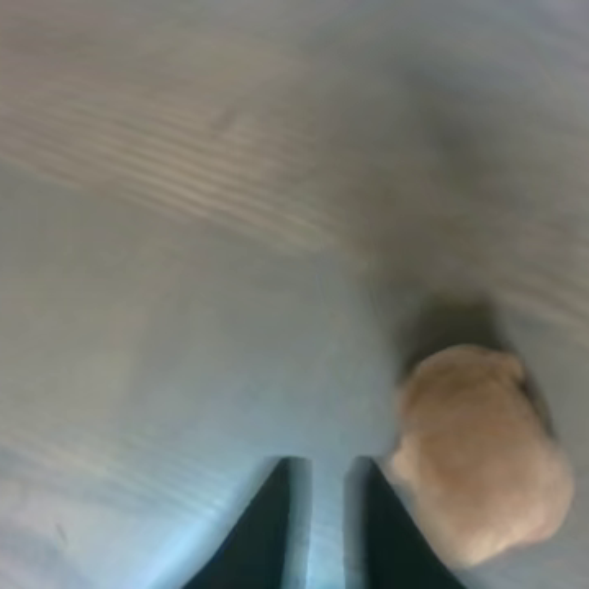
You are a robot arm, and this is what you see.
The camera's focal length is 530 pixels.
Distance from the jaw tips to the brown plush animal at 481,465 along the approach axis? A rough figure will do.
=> 12 centimetres
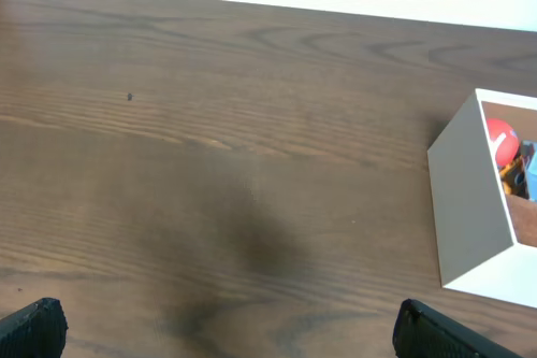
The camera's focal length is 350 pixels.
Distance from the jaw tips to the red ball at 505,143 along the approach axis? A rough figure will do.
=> 27 centimetres
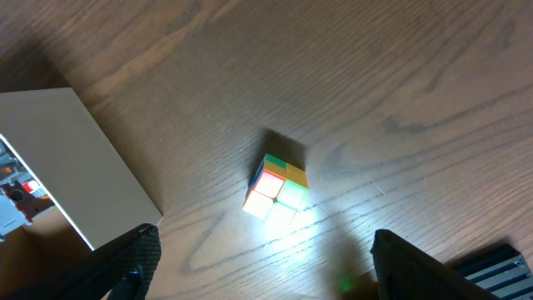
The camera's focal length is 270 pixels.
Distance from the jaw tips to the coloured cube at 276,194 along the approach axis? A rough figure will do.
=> 15 centimetres
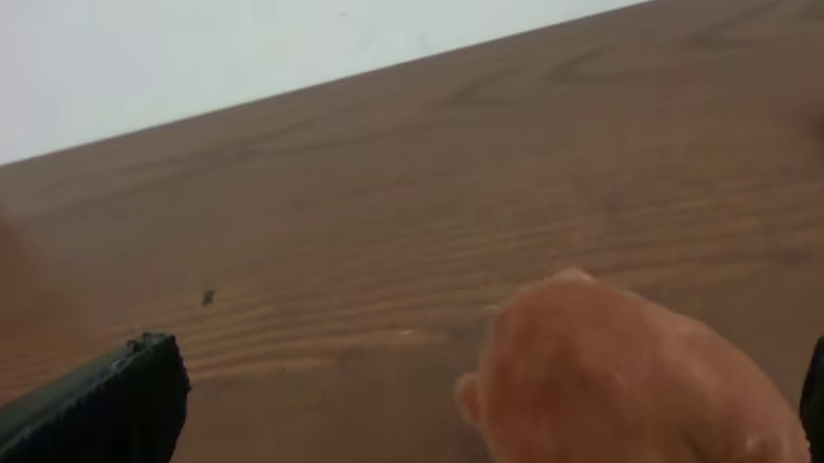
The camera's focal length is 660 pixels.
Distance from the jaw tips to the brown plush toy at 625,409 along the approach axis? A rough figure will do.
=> 6 centimetres
